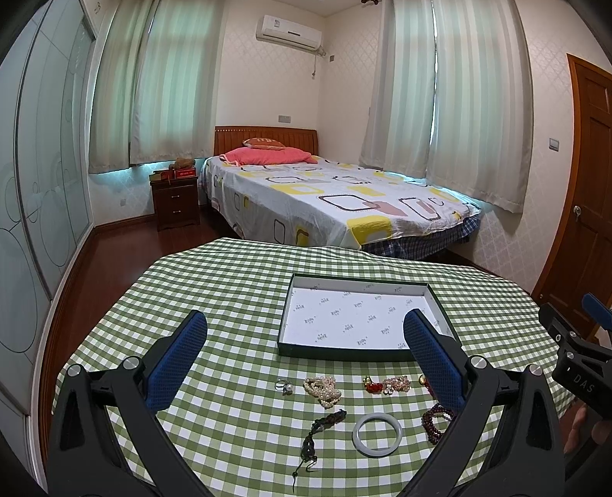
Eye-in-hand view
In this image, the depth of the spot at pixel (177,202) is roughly 197 centimetres.
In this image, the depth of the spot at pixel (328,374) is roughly 34 centimetres.
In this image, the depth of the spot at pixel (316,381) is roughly 32 centimetres.
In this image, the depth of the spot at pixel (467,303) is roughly 51 centimetres.
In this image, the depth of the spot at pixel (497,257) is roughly 145 centimetres.
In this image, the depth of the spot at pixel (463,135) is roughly 139 centimetres.
